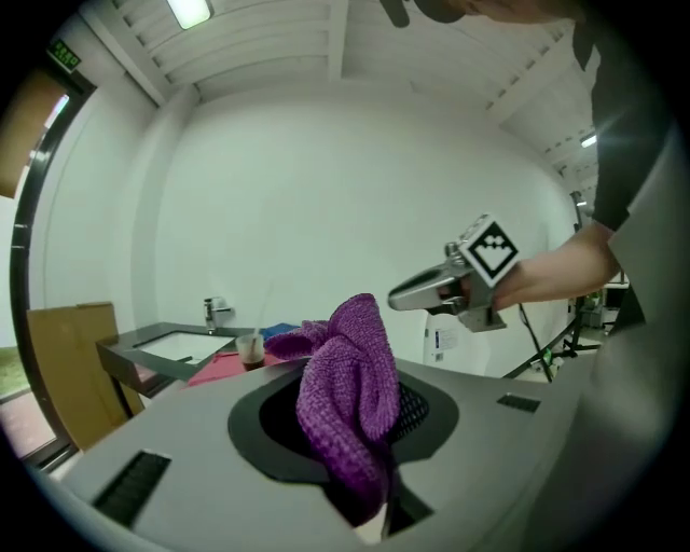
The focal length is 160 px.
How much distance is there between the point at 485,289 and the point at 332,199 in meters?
0.845

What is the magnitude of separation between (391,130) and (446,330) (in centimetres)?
133.0

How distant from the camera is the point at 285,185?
0.838 meters

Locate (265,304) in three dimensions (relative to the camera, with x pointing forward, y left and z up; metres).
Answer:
(0.809, 0.410, -0.171)

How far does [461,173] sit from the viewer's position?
3.156 ft

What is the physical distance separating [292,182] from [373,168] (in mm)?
495

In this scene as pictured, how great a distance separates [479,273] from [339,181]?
900 mm

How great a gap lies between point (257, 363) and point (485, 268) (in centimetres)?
53.5

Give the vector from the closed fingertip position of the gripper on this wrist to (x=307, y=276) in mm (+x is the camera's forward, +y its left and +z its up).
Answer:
(724, 190, 32)

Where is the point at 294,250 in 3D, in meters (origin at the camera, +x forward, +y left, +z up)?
(0.832, 0.252, 0.115)

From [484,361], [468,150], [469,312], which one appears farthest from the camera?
[468,150]

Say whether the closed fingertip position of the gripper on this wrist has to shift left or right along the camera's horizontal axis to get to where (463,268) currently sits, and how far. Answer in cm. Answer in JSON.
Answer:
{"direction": "right", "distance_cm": 15.4}

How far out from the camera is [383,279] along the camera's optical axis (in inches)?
34.25

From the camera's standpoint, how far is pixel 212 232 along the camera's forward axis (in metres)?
0.787

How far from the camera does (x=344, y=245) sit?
0.857m

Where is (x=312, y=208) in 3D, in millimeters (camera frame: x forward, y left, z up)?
(848, 168, 351)

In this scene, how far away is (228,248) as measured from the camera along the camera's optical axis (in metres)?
0.796

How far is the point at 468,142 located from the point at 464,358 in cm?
171.5

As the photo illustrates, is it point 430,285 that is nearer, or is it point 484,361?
point 430,285

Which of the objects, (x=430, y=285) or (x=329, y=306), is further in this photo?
(x=329, y=306)

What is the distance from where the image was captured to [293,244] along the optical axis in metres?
0.832

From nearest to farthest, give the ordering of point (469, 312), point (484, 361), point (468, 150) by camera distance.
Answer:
point (469, 312) → point (484, 361) → point (468, 150)

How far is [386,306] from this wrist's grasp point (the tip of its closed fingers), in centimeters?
80.3

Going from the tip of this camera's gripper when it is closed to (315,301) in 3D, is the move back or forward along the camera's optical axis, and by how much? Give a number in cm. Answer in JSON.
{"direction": "forward", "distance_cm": 72.3}

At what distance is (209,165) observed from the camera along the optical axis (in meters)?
0.789

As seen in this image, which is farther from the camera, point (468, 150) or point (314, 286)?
point (468, 150)

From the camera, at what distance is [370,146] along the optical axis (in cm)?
89.8
